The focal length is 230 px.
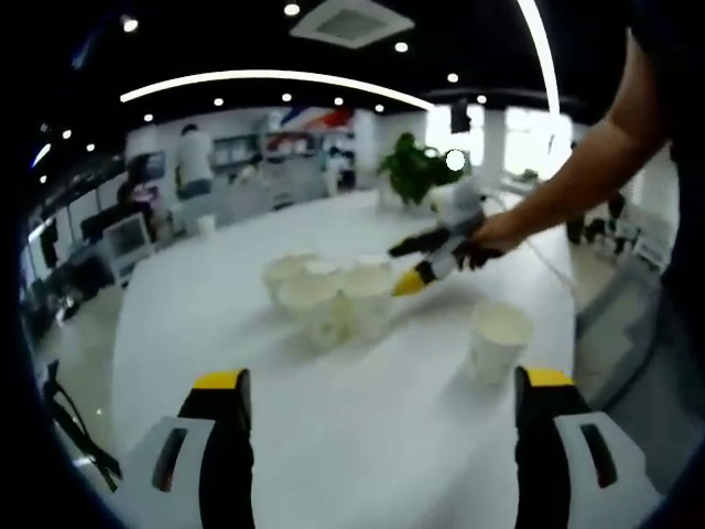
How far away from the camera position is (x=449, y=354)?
0.281 meters

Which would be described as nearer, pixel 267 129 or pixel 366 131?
pixel 267 129

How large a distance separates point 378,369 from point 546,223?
0.328m

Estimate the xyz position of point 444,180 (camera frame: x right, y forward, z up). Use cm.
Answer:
(25.2, 78.8, 32.9)

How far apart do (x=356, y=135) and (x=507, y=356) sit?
6.407m

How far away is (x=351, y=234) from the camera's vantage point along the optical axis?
0.701 m

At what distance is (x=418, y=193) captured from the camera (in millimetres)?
815

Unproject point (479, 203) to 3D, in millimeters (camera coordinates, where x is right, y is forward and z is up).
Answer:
(151, 307, 97)

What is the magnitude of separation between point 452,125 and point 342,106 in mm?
4314

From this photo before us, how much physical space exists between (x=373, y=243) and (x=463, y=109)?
1.962m

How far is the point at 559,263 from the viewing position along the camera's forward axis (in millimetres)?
503

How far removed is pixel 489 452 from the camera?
0.155 m

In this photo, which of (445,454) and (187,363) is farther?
(187,363)

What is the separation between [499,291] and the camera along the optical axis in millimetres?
405

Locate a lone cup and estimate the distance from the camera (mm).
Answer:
(496, 341), 194 mm

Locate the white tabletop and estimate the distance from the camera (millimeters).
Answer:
(331,441), 180 millimeters

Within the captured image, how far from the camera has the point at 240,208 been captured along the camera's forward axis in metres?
0.936

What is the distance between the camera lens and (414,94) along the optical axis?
4229mm

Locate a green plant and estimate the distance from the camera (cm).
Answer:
[413,168], 75.7 cm

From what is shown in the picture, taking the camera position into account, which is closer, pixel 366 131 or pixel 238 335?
pixel 238 335
